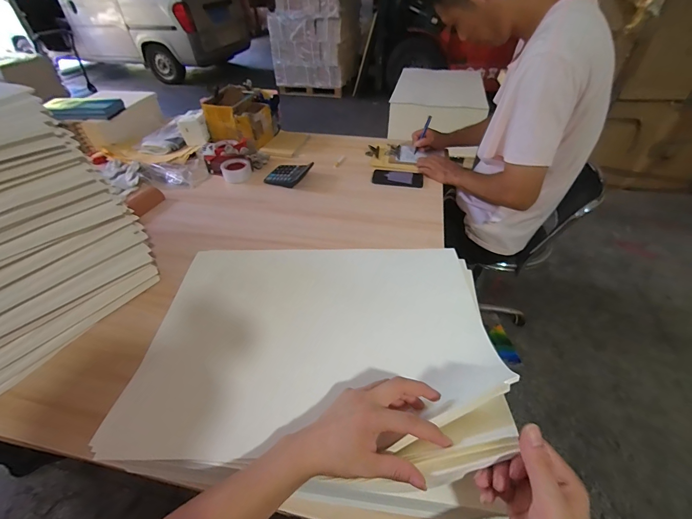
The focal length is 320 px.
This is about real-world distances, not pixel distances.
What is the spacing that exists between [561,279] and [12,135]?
2168mm

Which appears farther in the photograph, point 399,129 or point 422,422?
point 399,129

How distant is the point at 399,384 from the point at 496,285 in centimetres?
159.4

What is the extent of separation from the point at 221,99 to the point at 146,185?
466 millimetres

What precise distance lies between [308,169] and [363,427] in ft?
2.859

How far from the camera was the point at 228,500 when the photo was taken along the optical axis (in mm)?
314

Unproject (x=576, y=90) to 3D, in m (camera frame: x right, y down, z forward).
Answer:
(0.482, -0.353, 0.659)

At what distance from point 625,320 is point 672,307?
238 mm

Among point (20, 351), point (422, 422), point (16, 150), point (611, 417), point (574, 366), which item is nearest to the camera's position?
point (422, 422)

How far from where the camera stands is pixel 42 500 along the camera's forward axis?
3.564ft

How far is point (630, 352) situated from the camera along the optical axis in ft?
4.722

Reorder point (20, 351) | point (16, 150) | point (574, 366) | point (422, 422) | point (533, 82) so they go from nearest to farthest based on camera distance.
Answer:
1. point (422, 422)
2. point (16, 150)
3. point (20, 351)
4. point (533, 82)
5. point (574, 366)

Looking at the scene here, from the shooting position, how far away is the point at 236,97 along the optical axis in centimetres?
127.6

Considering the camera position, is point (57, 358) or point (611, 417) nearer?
point (57, 358)

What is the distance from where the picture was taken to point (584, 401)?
1.284m

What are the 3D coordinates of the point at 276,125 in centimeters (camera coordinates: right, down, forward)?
(-28.6, -55.2, 130.0)

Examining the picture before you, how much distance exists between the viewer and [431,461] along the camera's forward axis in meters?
0.336

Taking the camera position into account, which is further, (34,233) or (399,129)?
(399,129)

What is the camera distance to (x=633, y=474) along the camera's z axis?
3.653 ft

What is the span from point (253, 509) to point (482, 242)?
2.986 feet

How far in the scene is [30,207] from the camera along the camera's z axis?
1.736ft

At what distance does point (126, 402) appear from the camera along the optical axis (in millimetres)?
432

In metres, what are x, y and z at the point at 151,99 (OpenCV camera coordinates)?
(-0.829, -0.681, 1.342)
